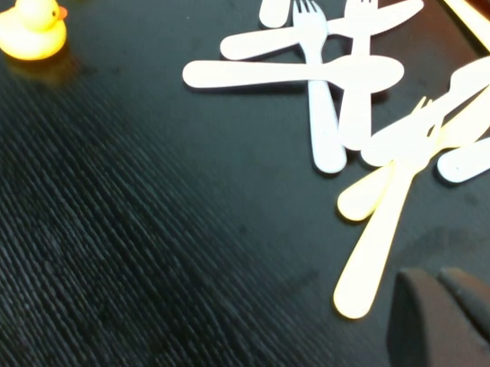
the depth at the yellow rubber duck?
A: 93.7 in
B: 14.9 in
C: 50.8 in
D: 27.5 in
Answer: B: 14.9 in
Give me the range from the camera to the yellow handle.
A: 13.1 in
B: 20.0 in
Answer: A: 13.1 in
Width across the yellow rubber duck, please.
A: 3.6 in
B: 1.1 in
C: 0.6 in
D: 2.0 in
Answer: D: 2.0 in
